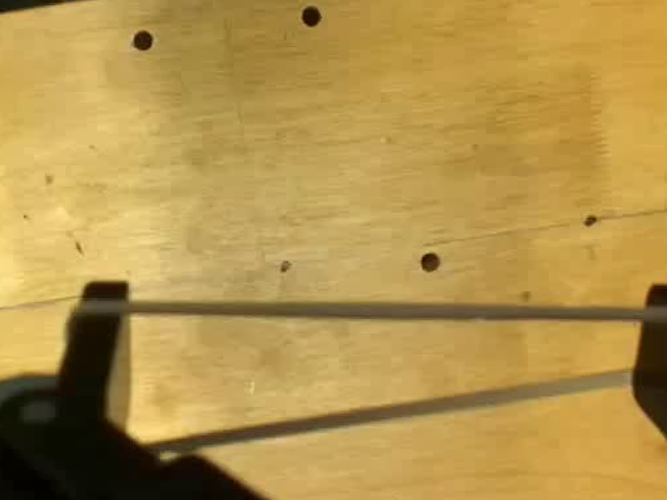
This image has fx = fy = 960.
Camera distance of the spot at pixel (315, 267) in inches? 18.5 inches
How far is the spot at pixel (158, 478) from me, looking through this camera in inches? 3.8 inches
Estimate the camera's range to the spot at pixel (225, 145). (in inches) 17.8 inches
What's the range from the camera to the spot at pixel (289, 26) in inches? 17.3 inches
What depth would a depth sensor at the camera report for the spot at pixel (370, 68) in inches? 17.6 inches
